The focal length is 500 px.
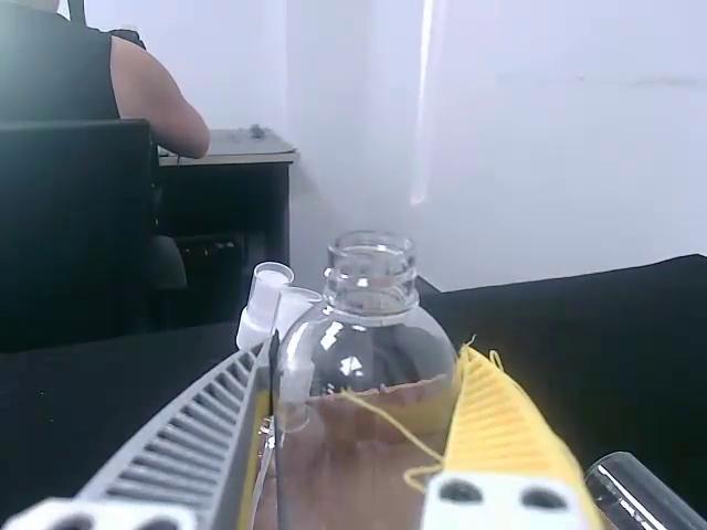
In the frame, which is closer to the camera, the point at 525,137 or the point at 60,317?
the point at 60,317

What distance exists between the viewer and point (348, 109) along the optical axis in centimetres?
165.4

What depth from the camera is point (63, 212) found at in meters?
0.61

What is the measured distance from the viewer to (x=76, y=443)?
0.33 metres

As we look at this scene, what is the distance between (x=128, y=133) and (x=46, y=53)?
21.8 cm

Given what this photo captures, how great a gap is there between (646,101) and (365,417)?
90.4 cm

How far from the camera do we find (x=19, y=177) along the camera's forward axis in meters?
0.57

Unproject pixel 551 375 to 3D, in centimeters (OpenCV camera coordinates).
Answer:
(18.2, 10.1, 43.2)

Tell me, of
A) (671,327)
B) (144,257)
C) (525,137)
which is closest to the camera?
(671,327)

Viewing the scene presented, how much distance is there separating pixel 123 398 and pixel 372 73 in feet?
4.42

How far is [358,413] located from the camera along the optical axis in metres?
0.10

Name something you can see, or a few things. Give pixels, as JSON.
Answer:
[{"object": "clear bottle", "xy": [370, 327]}]

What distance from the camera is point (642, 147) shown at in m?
0.83

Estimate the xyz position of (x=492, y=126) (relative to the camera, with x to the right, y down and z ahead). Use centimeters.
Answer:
(34.2, -29.6, 113.0)

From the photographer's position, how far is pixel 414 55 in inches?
52.93

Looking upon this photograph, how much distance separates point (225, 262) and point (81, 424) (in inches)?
53.86

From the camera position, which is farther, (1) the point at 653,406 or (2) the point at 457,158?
(2) the point at 457,158

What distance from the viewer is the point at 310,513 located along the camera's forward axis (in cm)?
11.3
